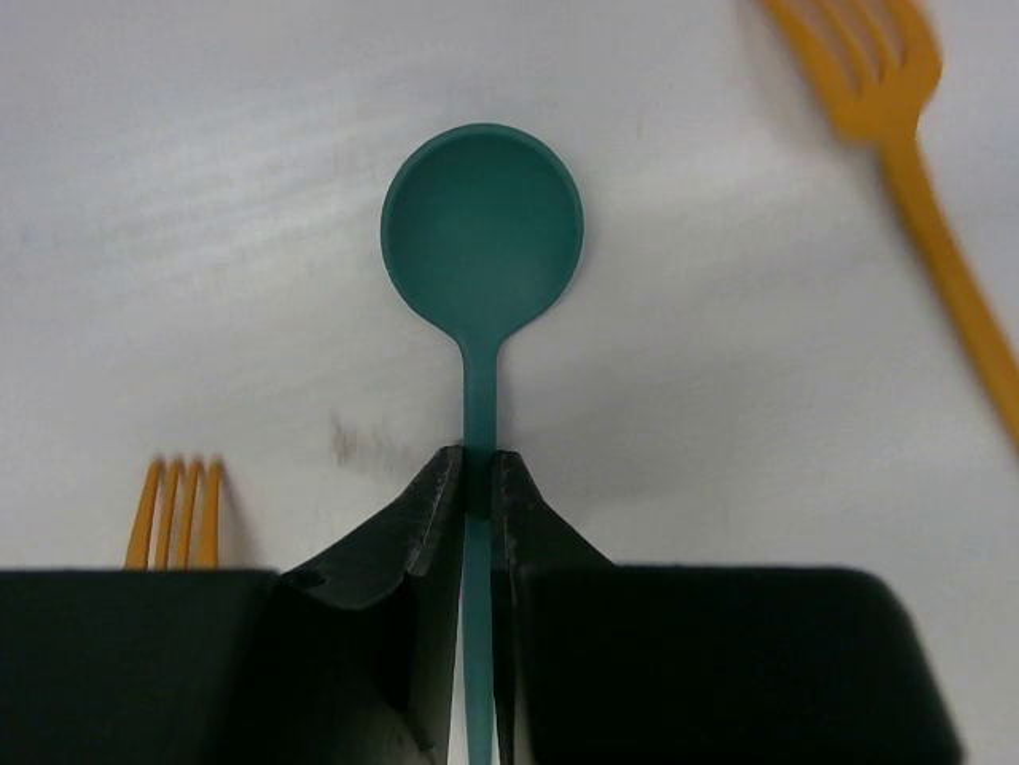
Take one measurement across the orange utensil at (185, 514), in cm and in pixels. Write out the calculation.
Real size ≈ 1.9 cm
Edges: (137, 512), (216, 516)
Size in pixels = √((216 - 137)² + (516 - 512)²) = 79 px
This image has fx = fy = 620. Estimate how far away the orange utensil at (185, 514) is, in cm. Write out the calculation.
Distance from the camera = focal length × real size / size in pixels = 620 × 1.9 / 79 = 14.9 cm
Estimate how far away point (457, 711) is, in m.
0.16
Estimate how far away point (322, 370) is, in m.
0.14
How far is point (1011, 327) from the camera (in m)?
0.14
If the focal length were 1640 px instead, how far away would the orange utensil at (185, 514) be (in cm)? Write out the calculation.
Distance from the camera = focal length × real size / size in pixels = 1640 × 1.9 / 79 = 39.4 cm
